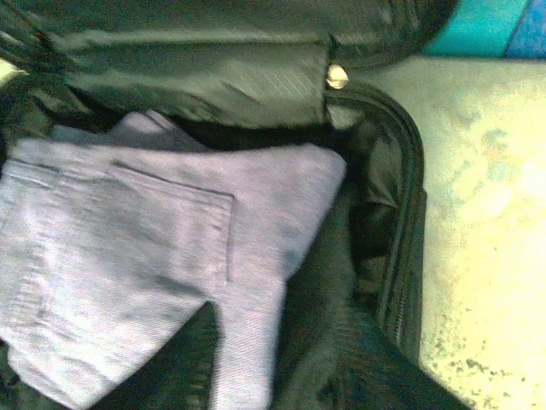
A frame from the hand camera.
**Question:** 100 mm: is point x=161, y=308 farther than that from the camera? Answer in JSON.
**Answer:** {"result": true}

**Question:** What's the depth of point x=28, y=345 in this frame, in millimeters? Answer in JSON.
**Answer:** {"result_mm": 235}

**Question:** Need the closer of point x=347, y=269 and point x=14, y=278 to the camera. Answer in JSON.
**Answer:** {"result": "point x=347, y=269"}

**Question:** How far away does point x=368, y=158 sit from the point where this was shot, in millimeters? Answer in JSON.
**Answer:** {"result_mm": 233}

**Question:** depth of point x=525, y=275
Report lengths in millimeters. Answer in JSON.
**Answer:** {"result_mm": 248}

